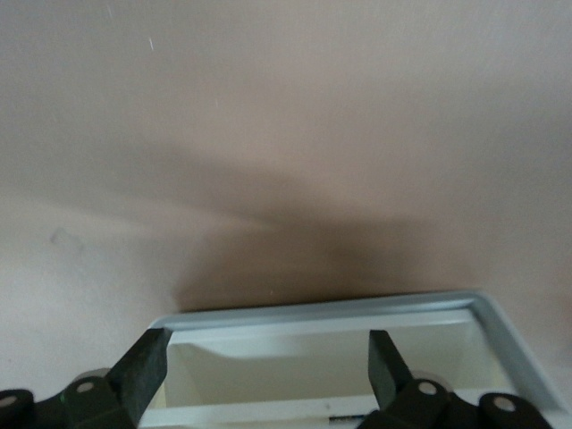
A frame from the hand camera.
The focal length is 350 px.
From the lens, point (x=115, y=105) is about 21.5 cm away.
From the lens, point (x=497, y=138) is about 21.3 cm away.
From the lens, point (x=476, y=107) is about 20.4 cm away.
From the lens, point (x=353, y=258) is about 27.0 cm away.
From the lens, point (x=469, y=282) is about 27.7 cm away.
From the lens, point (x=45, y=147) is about 23.3 cm away.
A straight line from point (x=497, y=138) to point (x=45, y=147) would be 29.5 cm long.
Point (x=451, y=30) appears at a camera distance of 18.4 cm.
